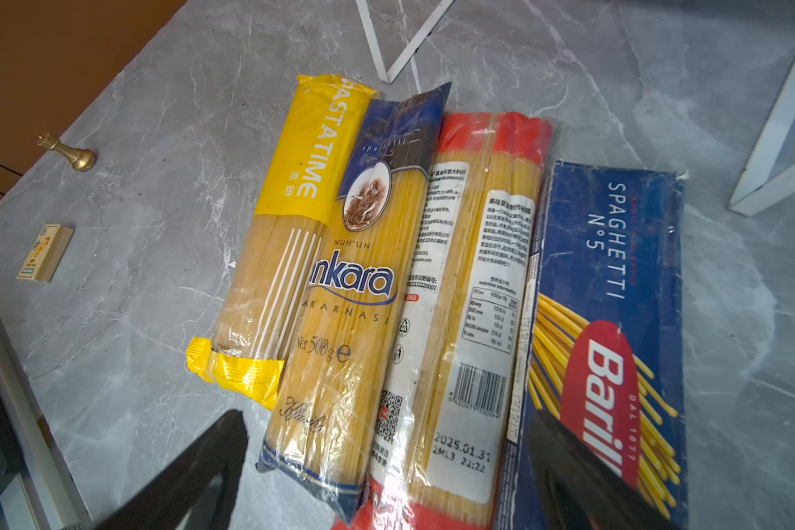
Swiping the yellow pack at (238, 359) away from the gripper: right or left, from the camera's view?
A) left
B) right
A
Is the wooden block at (53, 238)'s pixel column index in the image higher than the yellow pack's?
A) yes
B) no
B
When painting this scene from back to front, would the yellow pack be painted before the wooden block at (53, 238)?
A) yes
B) no
B
With a gradient filter shading the lower part of the frame, which of the wooden block at (53, 238) or the yellow pack receives heavier shading?
A) the yellow pack
B) the wooden block
A
To push the wooden block at (53, 238) off the nearer of the photo's left and right edges, which side of it do I poke, left or right?
A) right
B) left
A
Of the statements the yellow pack is nearer or the wooden block at (53, 238) is nearer, regarding closeness to the lens, which one is an error?
A) the yellow pack is nearer
B) the wooden block is nearer
B
